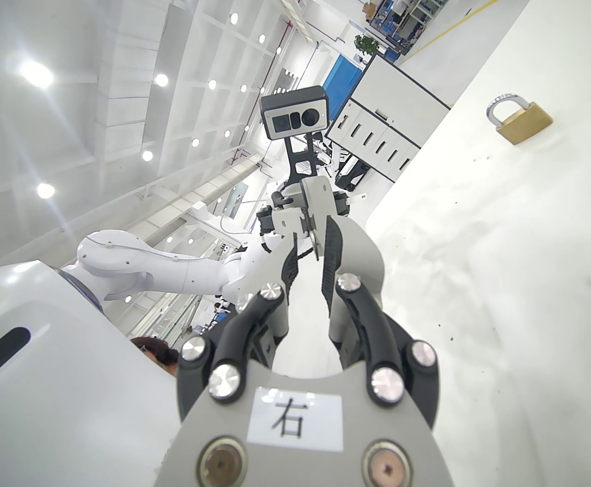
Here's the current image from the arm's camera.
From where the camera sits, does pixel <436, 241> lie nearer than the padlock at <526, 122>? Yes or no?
no
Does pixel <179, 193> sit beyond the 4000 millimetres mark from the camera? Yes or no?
yes
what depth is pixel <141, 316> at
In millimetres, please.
4797 millimetres
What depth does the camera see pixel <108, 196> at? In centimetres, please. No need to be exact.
352 centimetres
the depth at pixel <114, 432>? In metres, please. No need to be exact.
0.23 metres
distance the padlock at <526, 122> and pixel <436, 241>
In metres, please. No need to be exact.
0.17 metres
